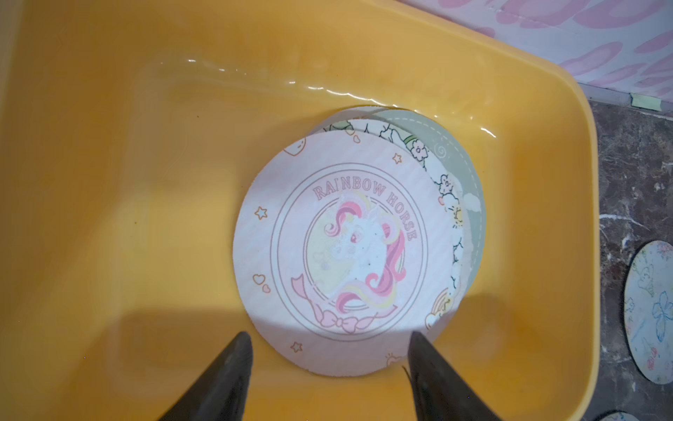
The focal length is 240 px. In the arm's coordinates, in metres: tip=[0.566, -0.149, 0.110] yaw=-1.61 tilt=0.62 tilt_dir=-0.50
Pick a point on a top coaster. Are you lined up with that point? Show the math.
Top coaster: at (339, 255)
Going straight down, the gripper lands at: (297, 294)
Gap right in the picture ≈ 0.030 m
Gap up in the picture ≈ 0.025 m
Picture right, in the arm's axes = (cos(yaw), sin(yaw)) = (cos(-1.61), sin(-1.61)) = (-0.039, -0.999)
Picture up, in the arm's axes = (-sin(yaw), cos(yaw)) = (0.999, -0.039)
Move = gap right * picture right + gap up * picture up = 0.030 * (-0.039, -0.999) + 0.025 * (0.999, -0.039) = (0.024, -0.031) m
Goal = tip + move = (0.566, -0.149) + (0.024, -0.031) = (0.590, -0.180) m
Distance to move = sqrt(0.024^2 + (-0.031)^2) = 0.039 m
Lined up (within 0.02 m)? 0.039 >= 0.02, so no
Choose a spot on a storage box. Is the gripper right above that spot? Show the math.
Storage box: at (109, 109)
Going straight down, the gripper lands at: (297, 294)
Gap right in the picture ≈ -0.108 m
Gap up in the picture ≈ 0.106 m
Picture right, in the arm's axes = (cos(yaw), sin(yaw)) = (cos(-1.61), sin(-1.61)) = (-0.039, -0.999)
Picture up, in the arm's axes = (-sin(yaw), cos(yaw)) = (0.999, -0.039)
Move = gap right * picture right + gap up * picture up = -0.108 * (-0.039, -0.999) + 0.106 * (0.999, -0.039) = (0.110, 0.104) m
Goal = tip + move = (0.566, -0.149) + (0.110, 0.104) = (0.676, -0.045) m
Distance to move = sqrt(0.110^2 + 0.104^2) = 0.151 m
Lined up (within 0.02 m)? 0.151 >= 0.02, so no
